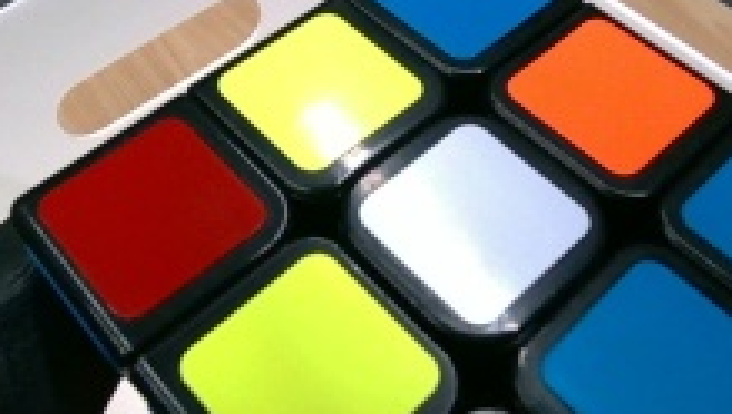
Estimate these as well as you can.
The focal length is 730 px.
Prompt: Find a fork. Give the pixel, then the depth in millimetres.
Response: I don't see any fork in this image.

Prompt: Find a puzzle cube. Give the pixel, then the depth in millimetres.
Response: (466, 268), 67 millimetres

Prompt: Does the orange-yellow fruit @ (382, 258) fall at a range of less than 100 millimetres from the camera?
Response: I can't answer that: there isn't an orange-yellow fruit in the photo.

